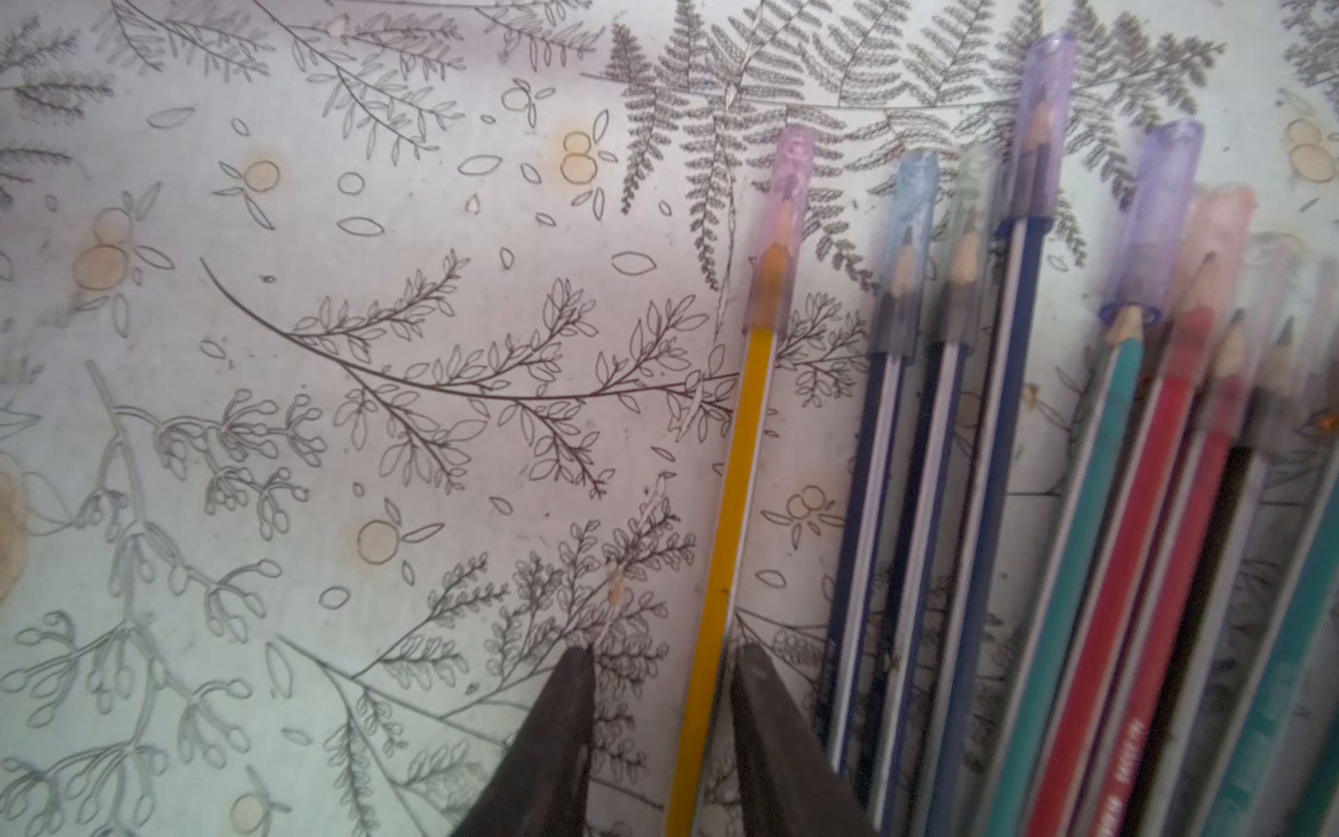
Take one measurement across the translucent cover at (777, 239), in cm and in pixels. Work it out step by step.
Real size ≈ 5.1 cm
Edges: (764, 328), (795, 126)
Apparent size = √((795 − 764)² + (328 − 126)²) = 204 px
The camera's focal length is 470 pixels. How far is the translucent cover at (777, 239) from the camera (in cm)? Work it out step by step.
Depth = focal length × real size ÷ apparent size = 470 × 5.1 ÷ 204 = 11.8 cm
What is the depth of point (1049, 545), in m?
0.102
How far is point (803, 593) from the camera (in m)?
0.103
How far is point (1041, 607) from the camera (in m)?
0.099
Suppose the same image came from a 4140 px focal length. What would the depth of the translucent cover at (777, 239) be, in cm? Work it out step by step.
Depth = focal length × real size ÷ apparent size = 4140 × 5.1 ÷ 204 = 103.5 cm
